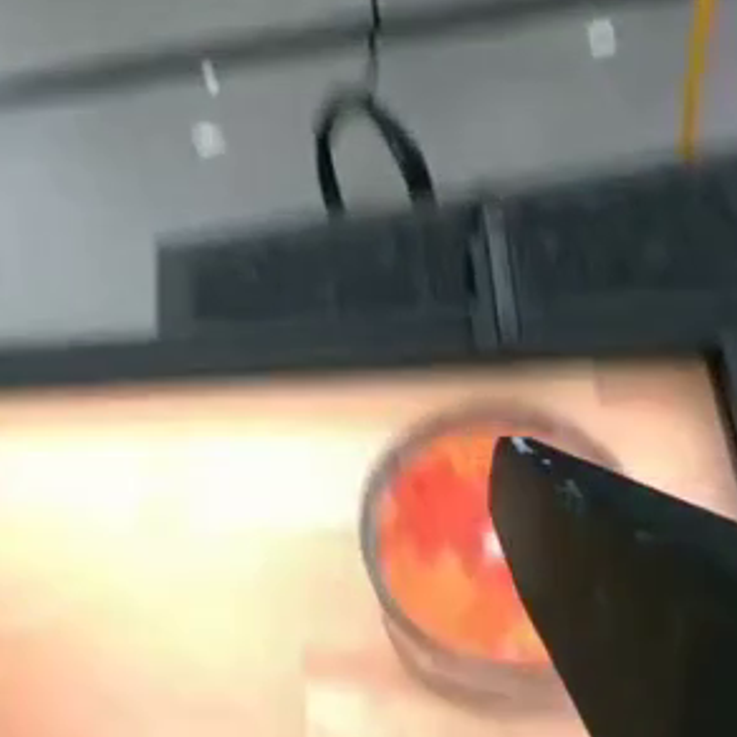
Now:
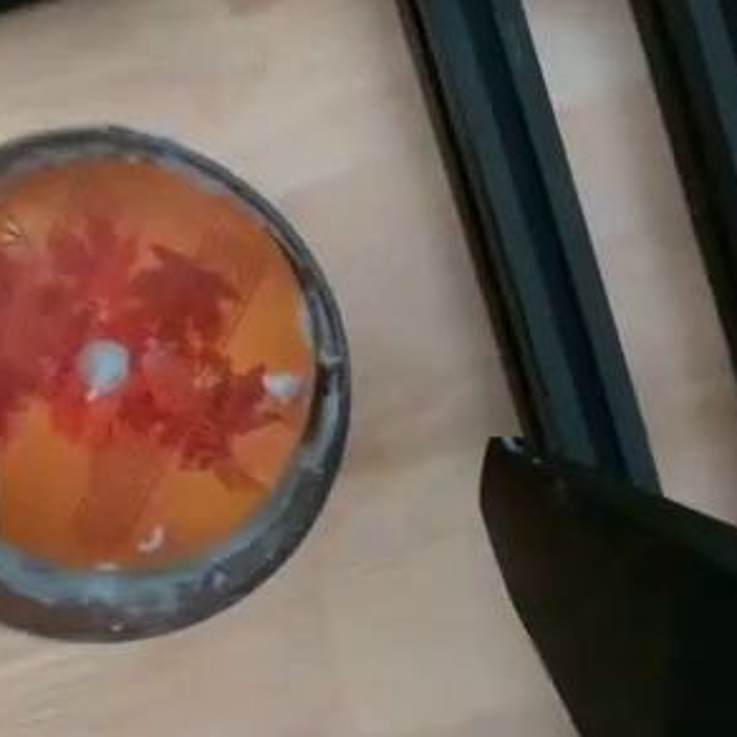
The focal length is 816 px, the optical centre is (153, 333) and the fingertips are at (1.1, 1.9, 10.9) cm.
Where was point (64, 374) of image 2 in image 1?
[468, 543]
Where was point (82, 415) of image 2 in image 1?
[475, 567]
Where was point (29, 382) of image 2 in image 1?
[450, 543]
